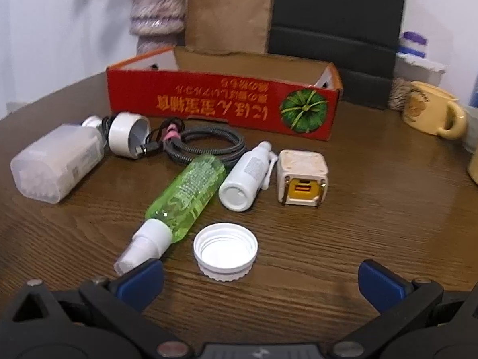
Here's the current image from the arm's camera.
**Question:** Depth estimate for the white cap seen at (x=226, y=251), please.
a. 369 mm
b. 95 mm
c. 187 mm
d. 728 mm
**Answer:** c. 187 mm

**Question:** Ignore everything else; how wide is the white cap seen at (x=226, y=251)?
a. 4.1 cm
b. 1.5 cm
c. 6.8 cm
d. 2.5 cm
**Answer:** a. 4.1 cm

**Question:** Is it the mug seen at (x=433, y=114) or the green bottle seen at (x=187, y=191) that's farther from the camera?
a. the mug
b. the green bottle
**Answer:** a. the mug

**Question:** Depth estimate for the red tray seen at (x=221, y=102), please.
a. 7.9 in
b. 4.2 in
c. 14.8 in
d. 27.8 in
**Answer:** c. 14.8 in

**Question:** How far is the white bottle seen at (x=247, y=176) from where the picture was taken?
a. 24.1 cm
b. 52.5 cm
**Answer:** a. 24.1 cm

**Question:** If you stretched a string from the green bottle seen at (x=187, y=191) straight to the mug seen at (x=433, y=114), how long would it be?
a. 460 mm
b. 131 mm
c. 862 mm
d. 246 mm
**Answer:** a. 460 mm

